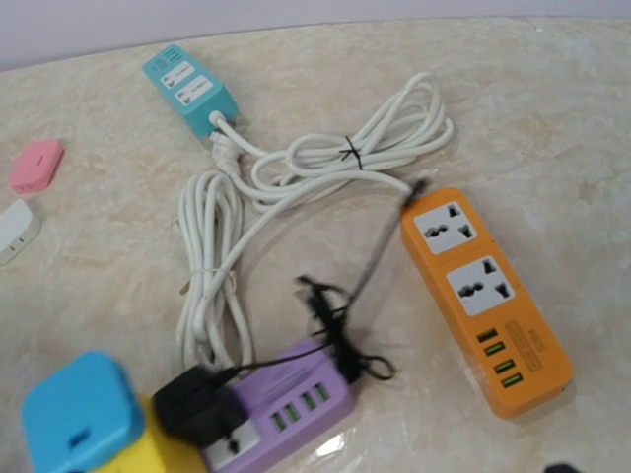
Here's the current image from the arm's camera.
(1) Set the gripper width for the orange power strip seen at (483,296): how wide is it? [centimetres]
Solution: 5.3 cm.
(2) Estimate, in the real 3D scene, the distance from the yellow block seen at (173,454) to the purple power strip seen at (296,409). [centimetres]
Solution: 7.9 cm.
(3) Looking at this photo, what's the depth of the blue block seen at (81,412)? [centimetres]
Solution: 23.7 cm.
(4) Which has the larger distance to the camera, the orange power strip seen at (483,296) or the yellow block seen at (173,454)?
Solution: The orange power strip.
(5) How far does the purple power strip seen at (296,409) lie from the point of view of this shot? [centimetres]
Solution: 29.3 cm.
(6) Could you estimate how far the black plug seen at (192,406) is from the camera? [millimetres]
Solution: 256 mm.
